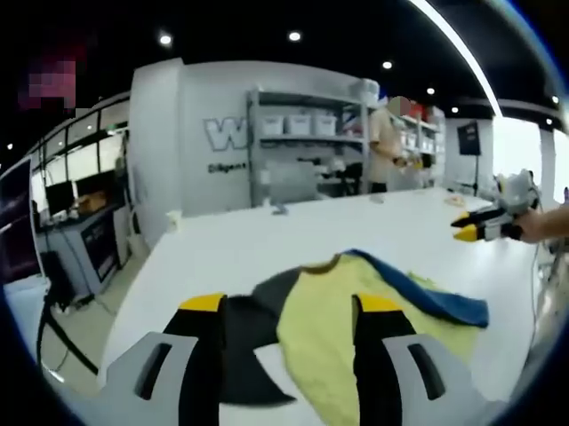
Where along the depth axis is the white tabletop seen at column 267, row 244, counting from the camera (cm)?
60.3cm
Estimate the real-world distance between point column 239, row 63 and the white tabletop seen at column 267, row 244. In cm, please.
283.2cm
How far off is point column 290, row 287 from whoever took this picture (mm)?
374mm
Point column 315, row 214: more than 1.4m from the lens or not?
no
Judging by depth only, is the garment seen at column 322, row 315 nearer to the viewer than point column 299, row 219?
yes
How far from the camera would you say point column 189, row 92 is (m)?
1.962m
